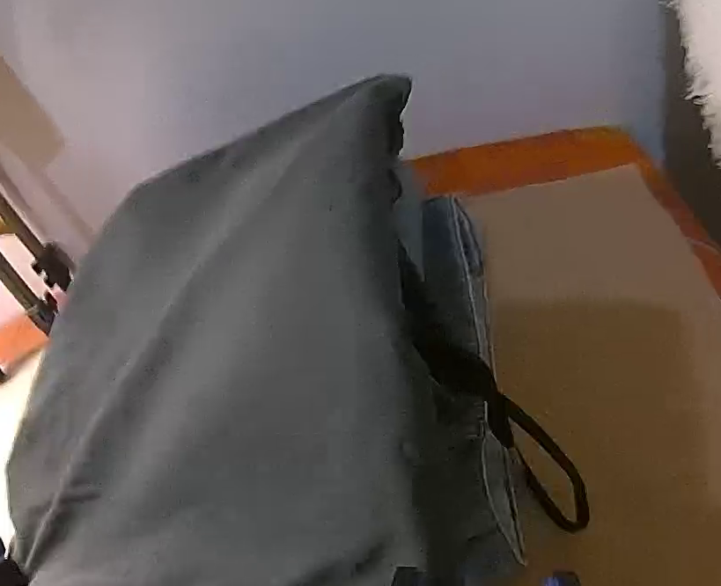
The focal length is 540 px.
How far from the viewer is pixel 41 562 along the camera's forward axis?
19.3 cm

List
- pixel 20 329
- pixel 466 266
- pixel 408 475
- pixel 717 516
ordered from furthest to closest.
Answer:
pixel 20 329
pixel 466 266
pixel 717 516
pixel 408 475

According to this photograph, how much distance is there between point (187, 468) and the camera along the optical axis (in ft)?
0.571

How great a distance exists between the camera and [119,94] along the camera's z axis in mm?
378

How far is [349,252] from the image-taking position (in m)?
0.170

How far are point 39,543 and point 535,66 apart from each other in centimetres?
42.9

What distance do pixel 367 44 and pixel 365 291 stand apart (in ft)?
0.910

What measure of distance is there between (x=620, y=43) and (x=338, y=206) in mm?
311

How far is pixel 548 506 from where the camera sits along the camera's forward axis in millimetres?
195

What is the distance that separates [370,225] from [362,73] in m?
0.258

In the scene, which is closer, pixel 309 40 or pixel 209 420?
pixel 209 420

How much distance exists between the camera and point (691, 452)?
19.4 cm

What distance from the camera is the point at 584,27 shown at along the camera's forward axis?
1.152ft

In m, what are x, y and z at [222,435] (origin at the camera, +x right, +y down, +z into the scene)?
(-0.046, 0.044, 0.171)

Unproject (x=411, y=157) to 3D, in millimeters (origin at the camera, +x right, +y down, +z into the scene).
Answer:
(37, -112, 440)

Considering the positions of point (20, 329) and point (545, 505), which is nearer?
point (545, 505)

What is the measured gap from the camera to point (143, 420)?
0.659ft

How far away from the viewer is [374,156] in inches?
7.55

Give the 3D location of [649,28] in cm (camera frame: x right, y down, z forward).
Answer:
(19.9, -21.8, 34.3)

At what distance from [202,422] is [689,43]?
1.117 ft

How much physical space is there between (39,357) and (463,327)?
0.391m

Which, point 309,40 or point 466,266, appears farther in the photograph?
point 309,40

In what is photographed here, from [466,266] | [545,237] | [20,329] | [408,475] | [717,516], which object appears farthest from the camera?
[20,329]
